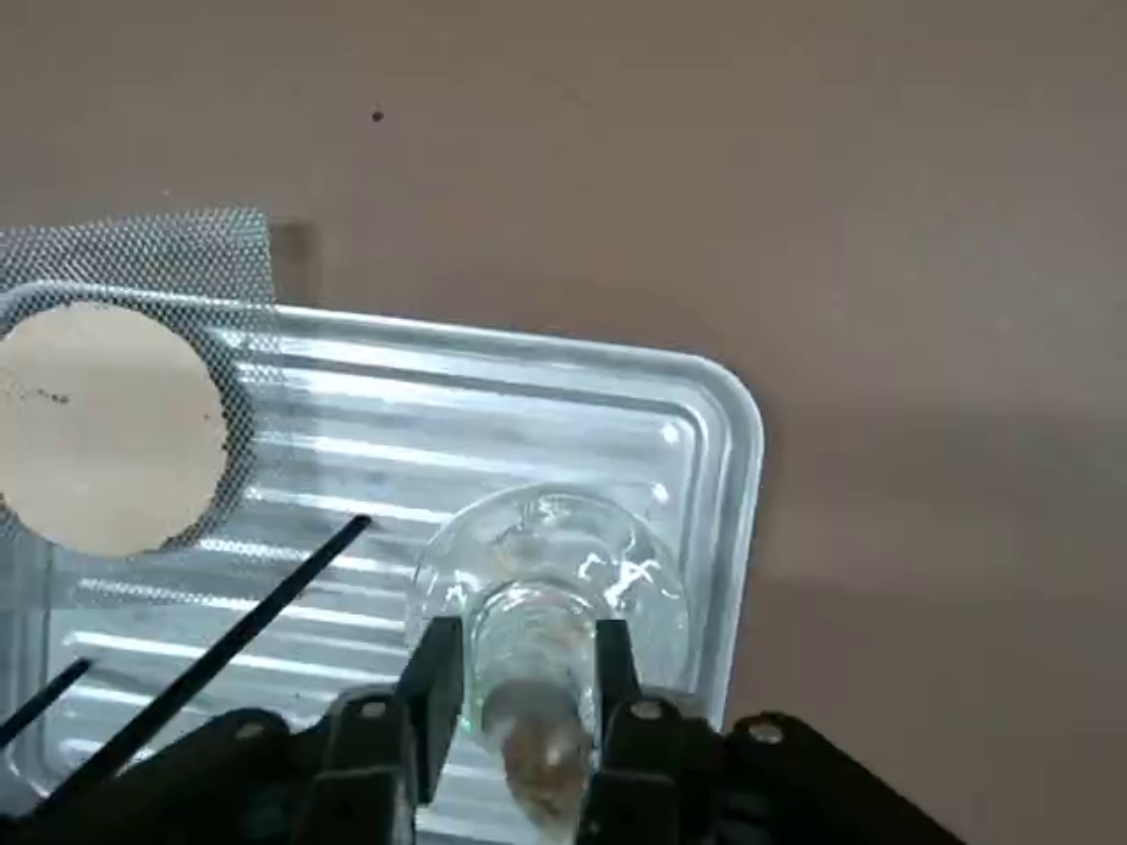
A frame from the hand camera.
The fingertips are 0.08m off the tabletop.
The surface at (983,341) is 0.00m above the tabletop.
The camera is 0.23m above the tabletop.
